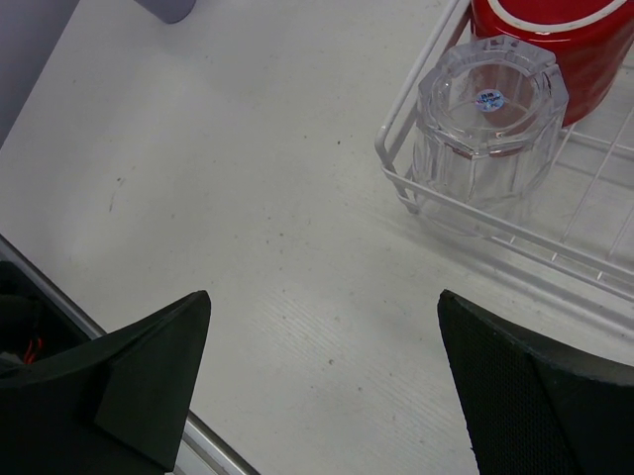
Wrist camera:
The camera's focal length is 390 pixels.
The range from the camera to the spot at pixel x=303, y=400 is 32.9 centimeters.
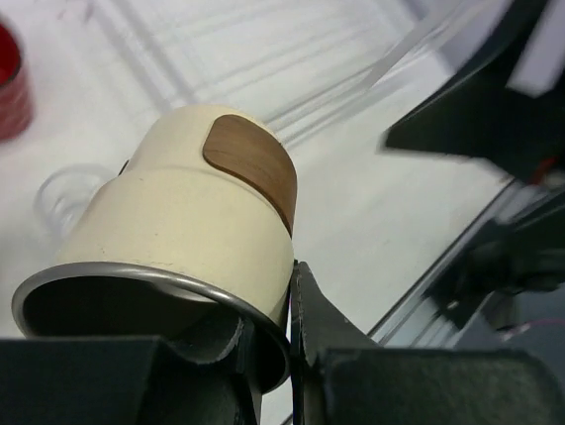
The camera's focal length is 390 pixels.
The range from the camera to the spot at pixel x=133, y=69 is 45.3 centimeters.
